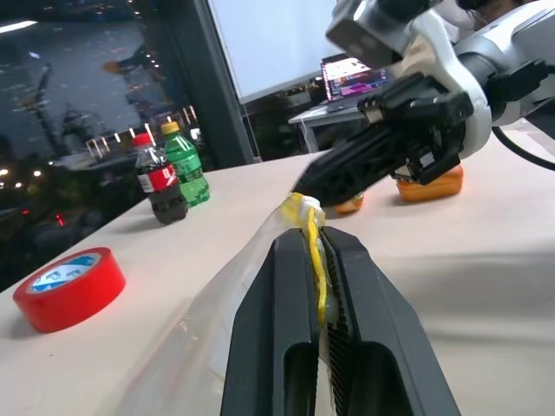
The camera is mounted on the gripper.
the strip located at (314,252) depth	8.3 centimeters
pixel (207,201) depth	64.9 centimeters
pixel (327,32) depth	19.1 centimeters
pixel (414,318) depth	6.5 centimeters
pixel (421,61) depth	18.0 centimeters
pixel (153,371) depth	27.1 centimeters
